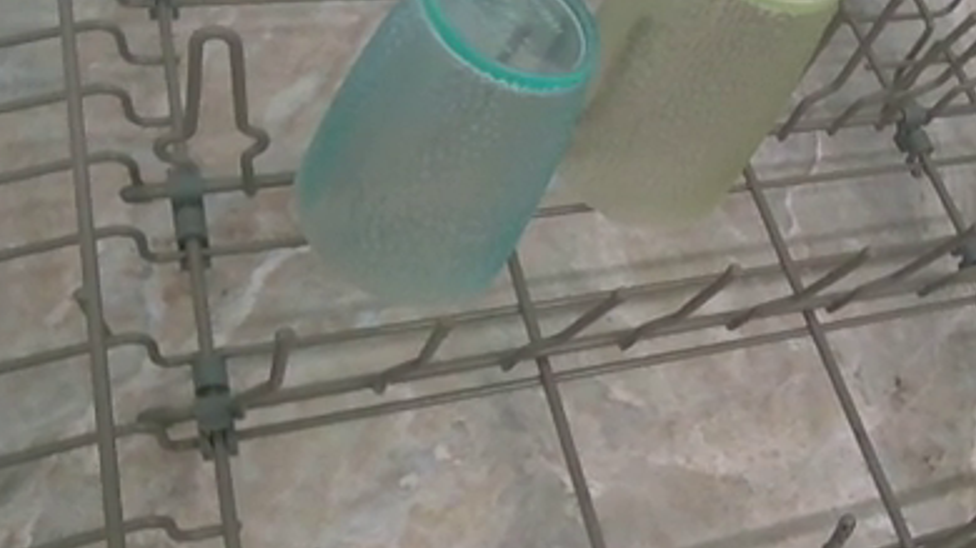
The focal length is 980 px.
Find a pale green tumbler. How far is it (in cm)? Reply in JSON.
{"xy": [709, 33], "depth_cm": 29.4}
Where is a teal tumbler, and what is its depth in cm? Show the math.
Position in the image: (441, 118)
Opposite edges: (348, 71), (551, 179)
Apparent size = √((551 - 348)² + (179 - 71)²) = 230 px
Real size ≈ 6.8 cm
Distance from the camera = focal length · real size / apparent size = 980 · 6.8 / 230 = 29.0 cm
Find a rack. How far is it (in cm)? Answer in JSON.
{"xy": [571, 489], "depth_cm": 35.9}
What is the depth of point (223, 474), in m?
0.30
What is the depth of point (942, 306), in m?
0.44
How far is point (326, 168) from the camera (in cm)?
30.5
